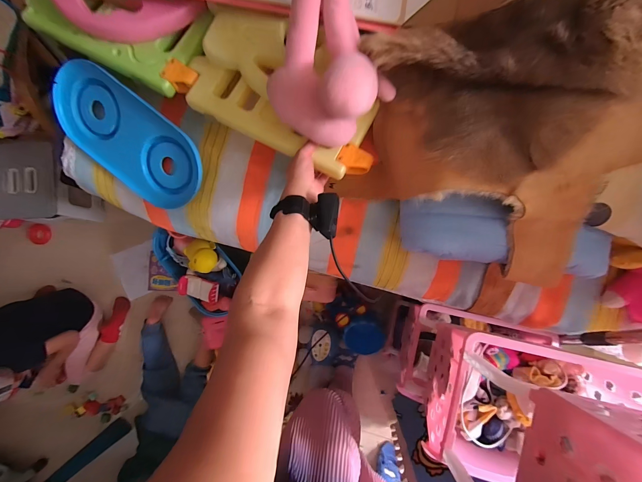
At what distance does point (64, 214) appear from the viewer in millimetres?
1052

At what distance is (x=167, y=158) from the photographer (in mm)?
621

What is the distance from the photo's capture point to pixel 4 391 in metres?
1.119

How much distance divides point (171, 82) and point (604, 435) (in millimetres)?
781

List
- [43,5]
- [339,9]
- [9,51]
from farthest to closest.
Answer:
1. [9,51]
2. [43,5]
3. [339,9]

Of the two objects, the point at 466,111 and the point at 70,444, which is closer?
the point at 466,111

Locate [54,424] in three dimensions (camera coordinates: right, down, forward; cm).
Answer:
(-113.8, 78.5, 119.5)

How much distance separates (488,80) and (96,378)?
1.651 metres

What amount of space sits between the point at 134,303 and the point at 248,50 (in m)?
1.132

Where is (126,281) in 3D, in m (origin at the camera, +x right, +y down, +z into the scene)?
(-0.850, 0.176, 1.222)

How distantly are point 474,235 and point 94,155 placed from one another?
0.832 metres

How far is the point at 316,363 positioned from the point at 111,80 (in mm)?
1014

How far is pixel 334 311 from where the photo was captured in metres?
1.082

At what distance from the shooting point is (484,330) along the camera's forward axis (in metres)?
0.732

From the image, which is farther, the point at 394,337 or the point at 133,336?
the point at 133,336

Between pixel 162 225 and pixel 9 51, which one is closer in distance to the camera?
pixel 162 225

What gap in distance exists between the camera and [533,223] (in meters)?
0.439

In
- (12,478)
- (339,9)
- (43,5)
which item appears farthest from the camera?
(12,478)

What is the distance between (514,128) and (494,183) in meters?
0.084

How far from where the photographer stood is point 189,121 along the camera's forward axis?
2.379ft

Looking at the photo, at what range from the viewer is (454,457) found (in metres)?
0.421

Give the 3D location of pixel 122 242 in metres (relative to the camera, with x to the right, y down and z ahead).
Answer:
(-0.922, 0.007, 1.299)

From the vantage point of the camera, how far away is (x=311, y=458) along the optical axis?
24.45 inches
